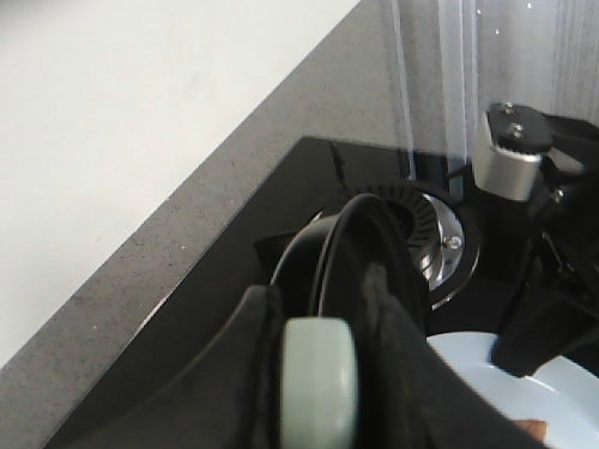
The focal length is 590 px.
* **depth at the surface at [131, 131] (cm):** 62.3
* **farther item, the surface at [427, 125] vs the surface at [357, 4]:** surface at [357, 4]
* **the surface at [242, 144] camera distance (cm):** 75.2
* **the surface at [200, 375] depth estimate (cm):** 8.5
